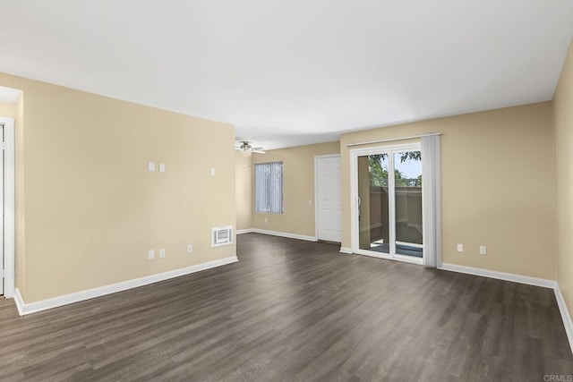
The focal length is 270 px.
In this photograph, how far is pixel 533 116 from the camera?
3.95 metres

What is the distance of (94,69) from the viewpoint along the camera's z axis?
2.85 metres

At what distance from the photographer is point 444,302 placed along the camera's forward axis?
3312mm

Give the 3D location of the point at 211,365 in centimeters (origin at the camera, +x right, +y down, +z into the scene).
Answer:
(-59, 137, 215)

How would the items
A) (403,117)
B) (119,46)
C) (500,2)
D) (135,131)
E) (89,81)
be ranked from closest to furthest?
(500,2)
(119,46)
(89,81)
(135,131)
(403,117)

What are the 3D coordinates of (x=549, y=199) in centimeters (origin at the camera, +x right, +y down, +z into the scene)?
(366, 12, 382)

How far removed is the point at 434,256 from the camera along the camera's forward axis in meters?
4.77

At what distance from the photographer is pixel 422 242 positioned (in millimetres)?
5043

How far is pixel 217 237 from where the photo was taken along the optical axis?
5008 mm

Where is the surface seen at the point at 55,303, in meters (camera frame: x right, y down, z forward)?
(-2.72, 1.33, 3.23)

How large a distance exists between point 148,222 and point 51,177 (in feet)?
4.15

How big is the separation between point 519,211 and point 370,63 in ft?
10.8

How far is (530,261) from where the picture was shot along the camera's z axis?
3947mm

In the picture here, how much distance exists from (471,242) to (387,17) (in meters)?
3.94

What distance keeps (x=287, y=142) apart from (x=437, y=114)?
3649mm

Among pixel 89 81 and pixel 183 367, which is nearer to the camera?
pixel 183 367

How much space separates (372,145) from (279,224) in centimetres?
379

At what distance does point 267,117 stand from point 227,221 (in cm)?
207

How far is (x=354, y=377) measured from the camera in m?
2.00

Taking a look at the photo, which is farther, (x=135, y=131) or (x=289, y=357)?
(x=135, y=131)

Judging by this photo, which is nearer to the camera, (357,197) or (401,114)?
(401,114)

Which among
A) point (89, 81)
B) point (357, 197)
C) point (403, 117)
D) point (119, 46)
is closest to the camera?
point (119, 46)

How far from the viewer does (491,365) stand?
2137 mm
